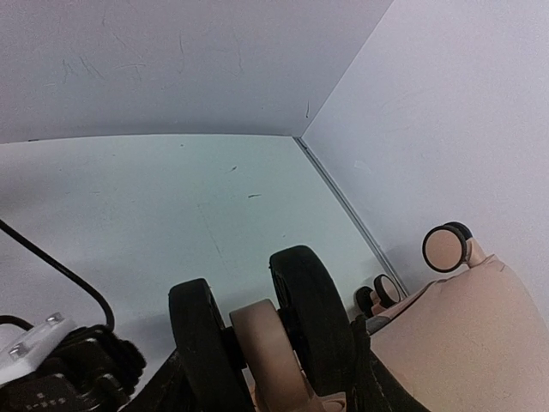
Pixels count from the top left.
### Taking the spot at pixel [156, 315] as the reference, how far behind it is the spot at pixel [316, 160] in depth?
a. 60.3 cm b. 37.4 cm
b

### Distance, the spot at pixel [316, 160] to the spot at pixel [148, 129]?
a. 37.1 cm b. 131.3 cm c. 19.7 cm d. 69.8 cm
a

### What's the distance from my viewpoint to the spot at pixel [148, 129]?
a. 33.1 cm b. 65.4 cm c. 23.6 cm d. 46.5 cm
d

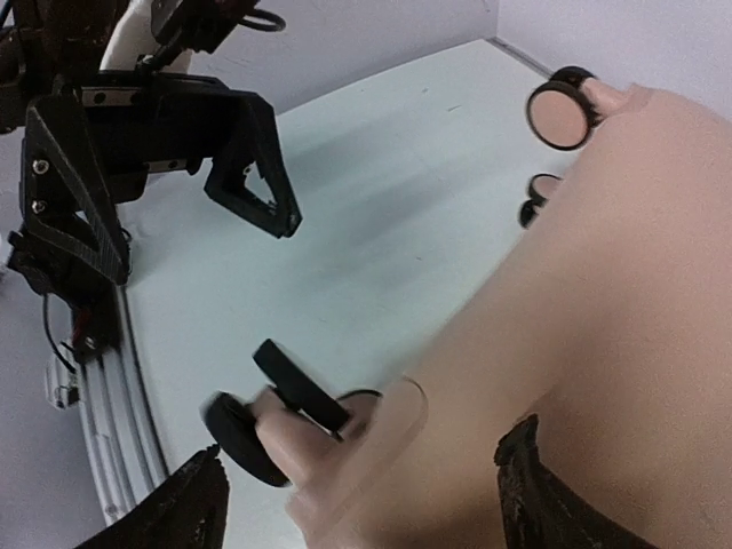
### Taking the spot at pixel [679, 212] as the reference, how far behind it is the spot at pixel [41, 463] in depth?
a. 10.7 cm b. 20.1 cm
b

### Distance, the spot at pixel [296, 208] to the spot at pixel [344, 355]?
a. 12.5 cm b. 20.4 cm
b

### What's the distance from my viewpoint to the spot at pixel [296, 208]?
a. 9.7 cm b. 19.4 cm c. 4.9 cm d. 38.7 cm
b

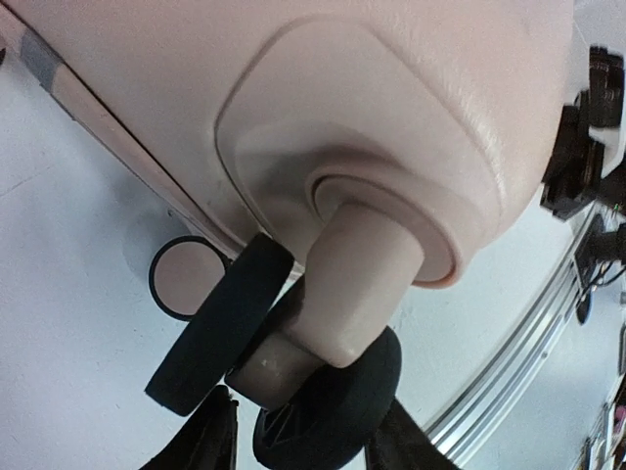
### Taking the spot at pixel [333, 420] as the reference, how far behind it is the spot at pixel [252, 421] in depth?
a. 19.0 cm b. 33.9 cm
a

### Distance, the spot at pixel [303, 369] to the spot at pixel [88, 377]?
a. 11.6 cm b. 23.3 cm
b

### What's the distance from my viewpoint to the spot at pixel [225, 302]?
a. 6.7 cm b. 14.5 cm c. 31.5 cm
a

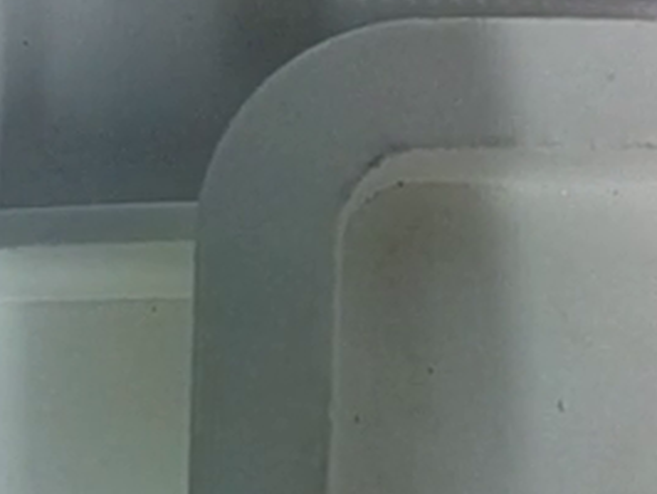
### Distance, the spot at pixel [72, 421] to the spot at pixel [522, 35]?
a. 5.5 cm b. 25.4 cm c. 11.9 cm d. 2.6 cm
c

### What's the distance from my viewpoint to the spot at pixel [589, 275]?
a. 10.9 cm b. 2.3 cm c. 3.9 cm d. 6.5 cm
a

